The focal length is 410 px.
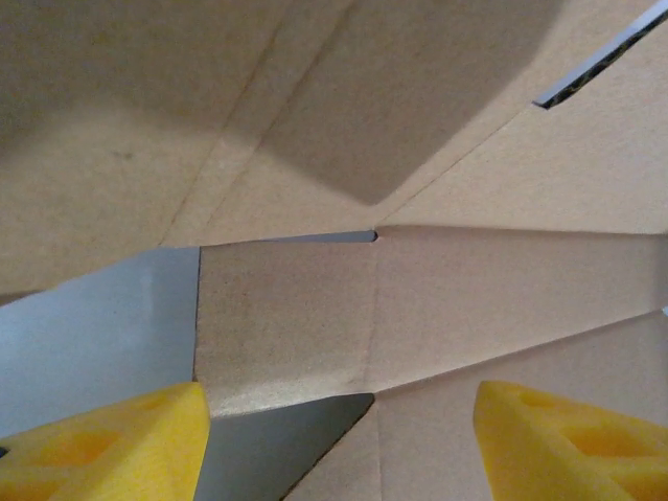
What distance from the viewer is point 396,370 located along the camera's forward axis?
0.148 m

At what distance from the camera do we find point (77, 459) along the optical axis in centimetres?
7.1

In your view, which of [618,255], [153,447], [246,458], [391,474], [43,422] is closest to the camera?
[153,447]

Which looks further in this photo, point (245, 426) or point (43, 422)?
point (245, 426)

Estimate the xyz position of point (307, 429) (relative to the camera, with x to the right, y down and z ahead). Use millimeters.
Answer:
(-9, 60, 138)

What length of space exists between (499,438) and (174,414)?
64 millimetres

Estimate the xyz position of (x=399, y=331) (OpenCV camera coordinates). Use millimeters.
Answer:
(23, 29, 146)

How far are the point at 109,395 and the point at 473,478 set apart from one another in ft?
0.488

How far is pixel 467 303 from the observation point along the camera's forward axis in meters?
0.169

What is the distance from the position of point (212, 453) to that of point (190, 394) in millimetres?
49

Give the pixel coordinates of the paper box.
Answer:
(459, 281)

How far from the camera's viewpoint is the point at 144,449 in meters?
0.066

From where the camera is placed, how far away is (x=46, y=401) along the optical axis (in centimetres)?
10.4

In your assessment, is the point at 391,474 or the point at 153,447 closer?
the point at 153,447

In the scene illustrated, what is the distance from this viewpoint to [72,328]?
108mm

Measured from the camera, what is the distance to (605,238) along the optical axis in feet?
0.792

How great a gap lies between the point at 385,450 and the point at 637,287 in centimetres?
21.5

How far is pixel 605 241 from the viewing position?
242 mm
